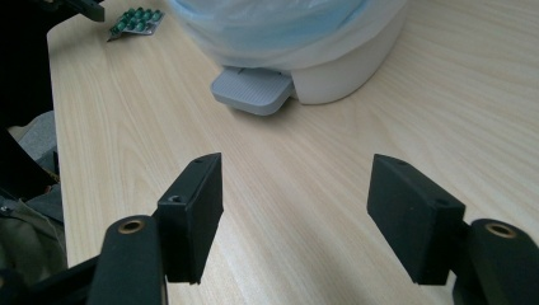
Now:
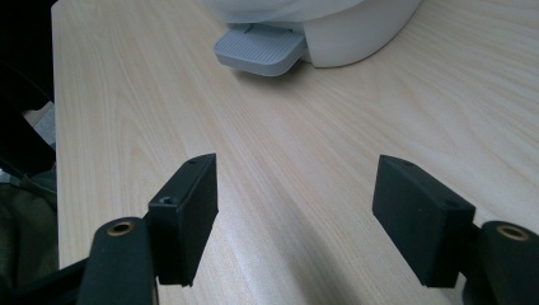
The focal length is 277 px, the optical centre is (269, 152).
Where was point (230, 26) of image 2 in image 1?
[225, 66]
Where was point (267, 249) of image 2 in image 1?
[263, 273]
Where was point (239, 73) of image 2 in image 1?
[234, 109]
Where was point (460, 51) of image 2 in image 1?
[426, 92]
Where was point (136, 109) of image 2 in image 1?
[137, 141]
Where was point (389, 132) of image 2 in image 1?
[367, 166]
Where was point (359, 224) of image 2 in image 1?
[342, 249]
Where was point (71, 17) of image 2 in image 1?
[68, 45]
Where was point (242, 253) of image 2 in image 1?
[241, 277]
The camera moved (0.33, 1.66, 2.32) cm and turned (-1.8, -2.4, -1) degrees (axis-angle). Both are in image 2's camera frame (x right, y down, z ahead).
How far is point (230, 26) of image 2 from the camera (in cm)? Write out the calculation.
Match in image 1: (225, 66)
Lens distortion: small
With the camera's turn undone = (225, 66) rotated by (1.8, 2.4, 1) degrees = (238, 56)
Shift in y = 56 − 26 = 30 px
Pixels from centre = 56 − 152 = -96 px
Depth = (focal length × move down − pixels from centre × move ahead) / shift = (277 × 1.66 − (-96) × 2.32) / 30 = (459.82 − (-222.72)) / 30 = 682.54 / 30 = 22.8 cm
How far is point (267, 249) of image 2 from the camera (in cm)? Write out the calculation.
Match in image 1: (263, 273)
Lens distortion: small
With the camera's turn undone = (263, 273) rotated by (1.8, 2.4, 1) degrees = (273, 263)
Shift in y = 263 − 249 = 14 px
Pixels from centre = 263 − 152 = 111 px
Depth = (focal length × move down − pixels from centre × move ahead) / shift = (277 × 1.66 − 111 × 2.32) / 14 = (459.82 − 257.52) / 14 = 202.3 / 14 = 14.5 cm
